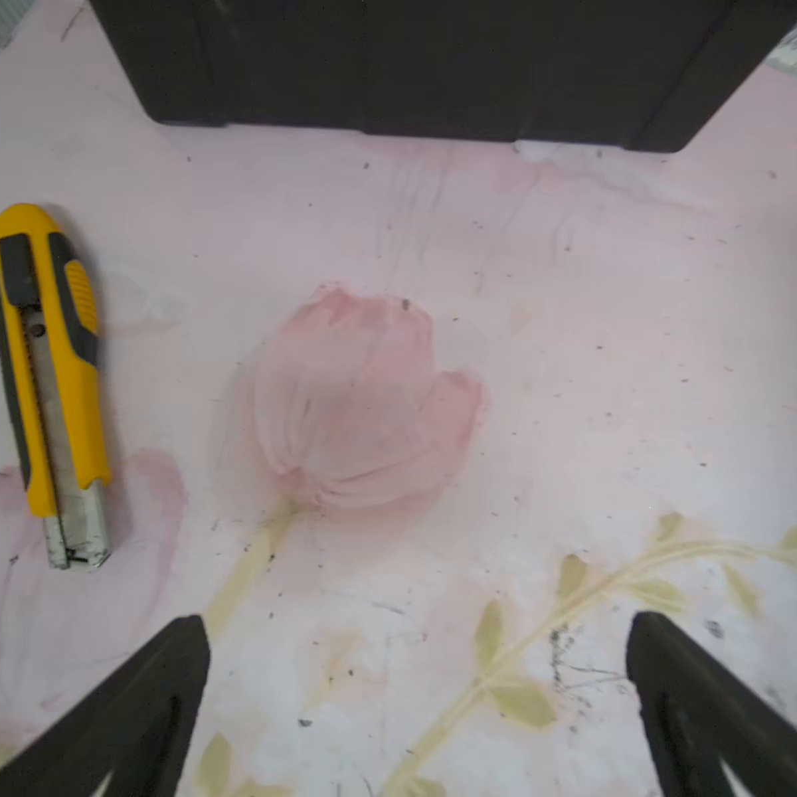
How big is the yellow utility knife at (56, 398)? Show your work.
Actual size: about 15.3 cm
Opposite edges: (31, 204), (78, 567)
Size in pixels = sqrt((78 - 31)^2 + (567 - 204)^2) = 366 px
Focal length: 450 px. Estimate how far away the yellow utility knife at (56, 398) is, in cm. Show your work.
Distance = focal length * actual size / size in pixels = 450 * 15.3 / 366 = 18.8 cm
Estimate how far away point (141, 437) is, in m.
0.198
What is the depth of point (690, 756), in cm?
8.0
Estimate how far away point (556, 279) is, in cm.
25.4
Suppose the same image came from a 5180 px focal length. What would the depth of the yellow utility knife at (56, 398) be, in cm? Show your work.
Distance = focal length * actual size / size in pixels = 5180 * 15.3 / 366 = 216.5 cm
